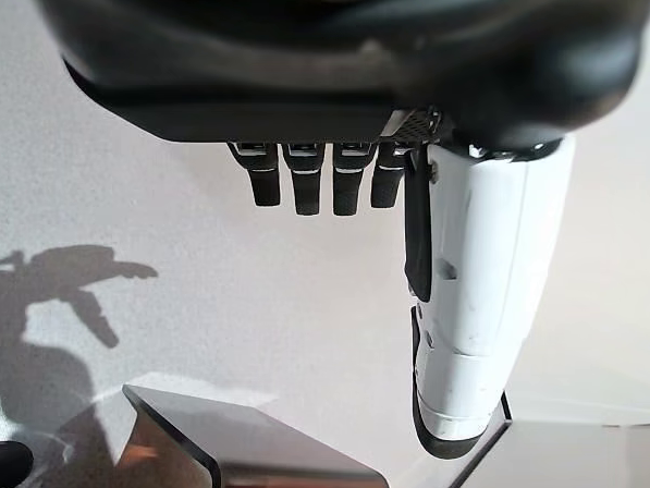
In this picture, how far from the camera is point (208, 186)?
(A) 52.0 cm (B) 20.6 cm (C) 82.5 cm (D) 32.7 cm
(C) 82.5 cm
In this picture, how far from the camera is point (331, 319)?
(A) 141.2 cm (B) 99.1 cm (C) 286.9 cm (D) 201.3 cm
(B) 99.1 cm
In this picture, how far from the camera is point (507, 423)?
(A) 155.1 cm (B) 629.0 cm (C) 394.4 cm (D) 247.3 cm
(A) 155.1 cm
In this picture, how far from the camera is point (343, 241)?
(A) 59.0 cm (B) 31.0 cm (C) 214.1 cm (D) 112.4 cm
(D) 112.4 cm
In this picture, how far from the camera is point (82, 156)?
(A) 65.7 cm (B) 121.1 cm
(A) 65.7 cm
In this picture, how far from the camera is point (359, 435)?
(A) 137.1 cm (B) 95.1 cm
(B) 95.1 cm
